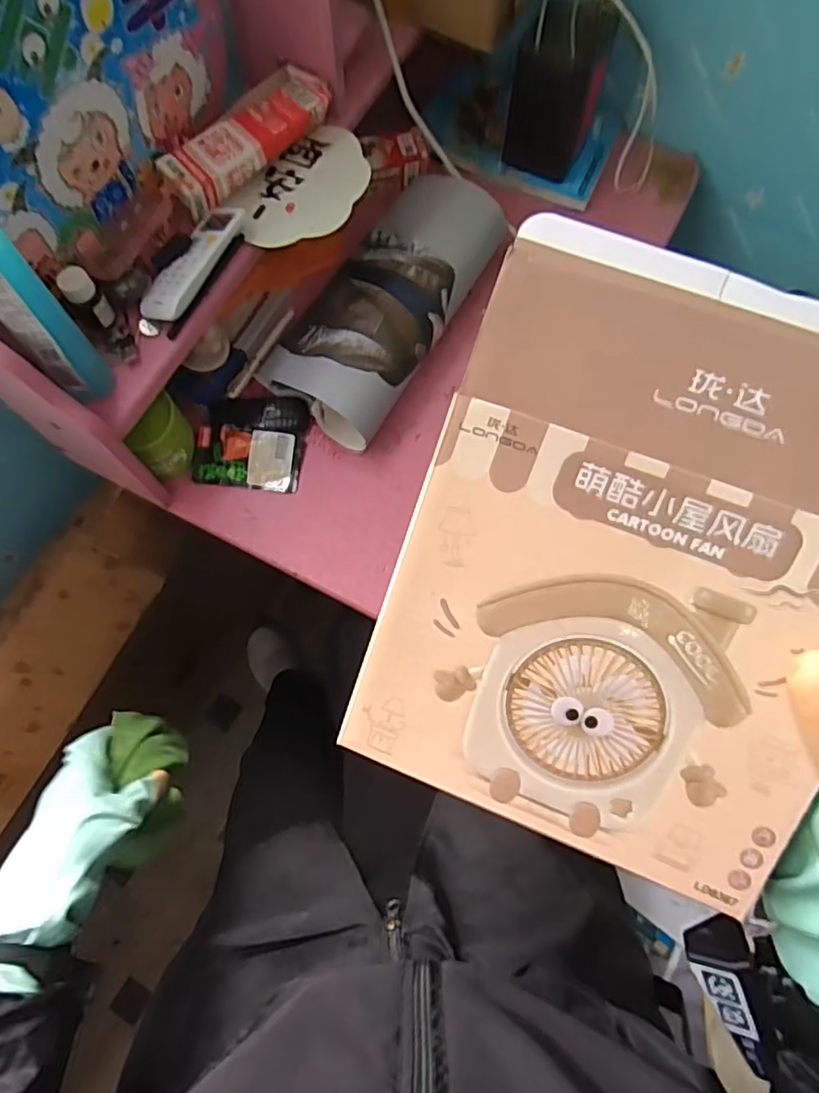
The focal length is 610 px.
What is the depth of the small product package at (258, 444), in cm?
65.8
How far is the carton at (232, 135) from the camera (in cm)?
57.9
